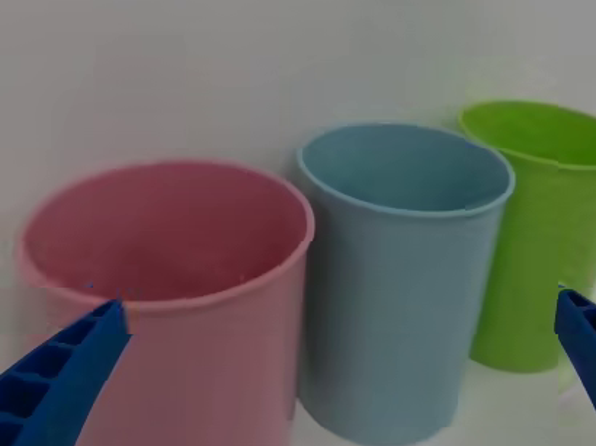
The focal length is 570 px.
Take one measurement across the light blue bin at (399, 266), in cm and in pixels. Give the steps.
Actual size ≈ 26.4 cm
Edge pixels: (406, 125), (406, 443)
Size in pixels = 443 − 125 = 318 px
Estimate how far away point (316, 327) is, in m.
0.44
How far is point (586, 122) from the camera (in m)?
0.57
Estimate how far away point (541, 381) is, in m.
0.54
